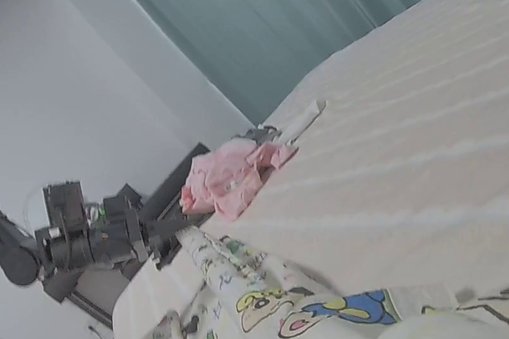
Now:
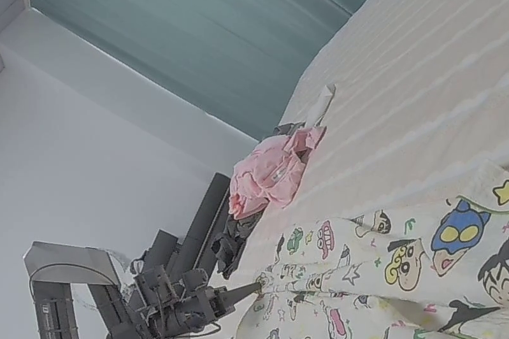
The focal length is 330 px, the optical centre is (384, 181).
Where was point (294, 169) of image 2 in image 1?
[249, 186]
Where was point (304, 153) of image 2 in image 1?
[266, 170]
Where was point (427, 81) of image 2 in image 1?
[407, 151]
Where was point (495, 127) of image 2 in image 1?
[458, 274]
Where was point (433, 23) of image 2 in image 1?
[442, 75]
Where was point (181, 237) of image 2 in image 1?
[146, 197]
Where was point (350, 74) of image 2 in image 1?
[343, 95]
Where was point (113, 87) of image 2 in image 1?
[123, 26]
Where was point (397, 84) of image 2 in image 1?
[377, 136]
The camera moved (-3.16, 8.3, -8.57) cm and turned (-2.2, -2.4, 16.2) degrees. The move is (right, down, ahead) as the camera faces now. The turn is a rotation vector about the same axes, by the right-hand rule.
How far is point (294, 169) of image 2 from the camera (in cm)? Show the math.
Match in image 1: (249, 186)
Lens distortion: too large to triangulate
Depth ≈ 73.1 cm
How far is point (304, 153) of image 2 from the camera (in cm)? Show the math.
Match in image 1: (266, 170)
Lens distortion: small
Without the rotation = (266, 170) rotated by (2.2, 2.4, -16.2) degrees = (281, 189)
Disparity in y = 189 - 153 = 36 px
Pixels from centre = 189 - 181 = 8 px
Depth = (focal length · move down - pixels from centre · move ahead) / disparity = (330 · 8.3 - 8 · (-8.57)) / 36 = (2739 - (-68.56)) / 36 = 2807.56 / 36 = 78.0 cm
